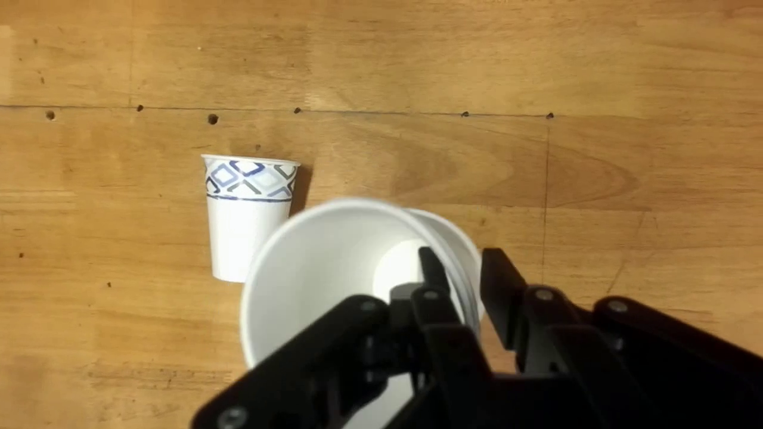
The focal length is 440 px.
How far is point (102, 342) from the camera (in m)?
0.404
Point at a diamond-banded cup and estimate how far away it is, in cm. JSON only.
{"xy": [245, 232], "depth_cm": 32.9}
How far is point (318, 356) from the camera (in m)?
0.099
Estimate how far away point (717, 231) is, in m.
0.353
